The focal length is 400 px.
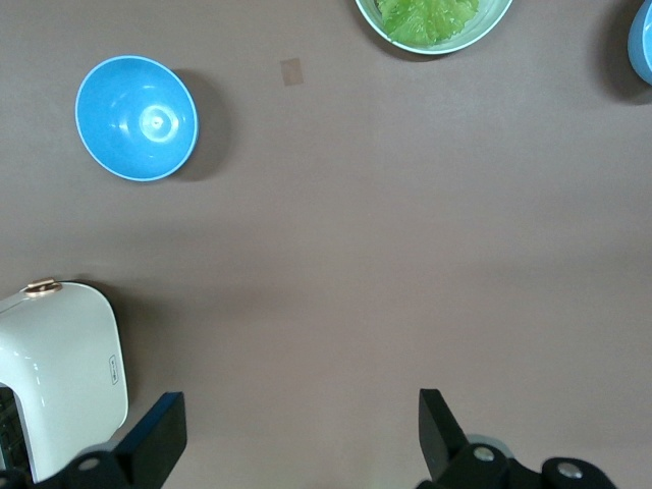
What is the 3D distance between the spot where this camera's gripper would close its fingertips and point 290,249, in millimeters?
376

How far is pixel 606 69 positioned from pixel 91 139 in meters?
0.63

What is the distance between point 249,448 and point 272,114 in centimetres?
49.3

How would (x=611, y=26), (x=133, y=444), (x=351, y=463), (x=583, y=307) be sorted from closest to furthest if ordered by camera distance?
(x=133, y=444)
(x=611, y=26)
(x=583, y=307)
(x=351, y=463)

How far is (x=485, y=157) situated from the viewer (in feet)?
1.67

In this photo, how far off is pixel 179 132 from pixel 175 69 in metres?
0.08

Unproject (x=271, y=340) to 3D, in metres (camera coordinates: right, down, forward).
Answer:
(-0.082, 0.131, 0.564)

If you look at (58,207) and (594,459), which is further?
(594,459)

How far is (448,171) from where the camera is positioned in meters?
0.51

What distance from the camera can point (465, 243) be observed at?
53.5 centimetres

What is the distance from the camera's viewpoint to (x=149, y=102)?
477 mm

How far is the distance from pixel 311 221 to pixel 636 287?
469 millimetres

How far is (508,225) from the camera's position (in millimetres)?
530

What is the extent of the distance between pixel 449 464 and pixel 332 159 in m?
0.44

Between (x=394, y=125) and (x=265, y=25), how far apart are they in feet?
0.64

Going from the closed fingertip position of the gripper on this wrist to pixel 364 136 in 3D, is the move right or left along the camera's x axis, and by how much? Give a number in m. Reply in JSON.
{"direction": "right", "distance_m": 0.055}

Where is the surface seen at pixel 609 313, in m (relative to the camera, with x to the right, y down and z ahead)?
(0.403, 0.093, 0.562)

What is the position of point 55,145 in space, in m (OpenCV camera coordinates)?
(-0.348, -0.132, 0.497)

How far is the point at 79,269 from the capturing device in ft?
1.75

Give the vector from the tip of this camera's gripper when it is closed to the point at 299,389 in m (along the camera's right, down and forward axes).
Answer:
(-0.034, 0.146, 0.419)

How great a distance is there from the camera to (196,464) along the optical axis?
61.3 centimetres

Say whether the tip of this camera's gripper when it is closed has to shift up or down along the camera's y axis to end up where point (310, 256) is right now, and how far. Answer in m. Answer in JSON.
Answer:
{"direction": "up", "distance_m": 0.052}

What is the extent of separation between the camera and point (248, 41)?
473mm

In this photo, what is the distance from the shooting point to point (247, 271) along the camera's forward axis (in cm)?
53.9

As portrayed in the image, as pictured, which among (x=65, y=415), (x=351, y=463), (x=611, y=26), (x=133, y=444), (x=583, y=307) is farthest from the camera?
(x=351, y=463)

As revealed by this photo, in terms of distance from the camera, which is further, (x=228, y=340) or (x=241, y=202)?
(x=228, y=340)
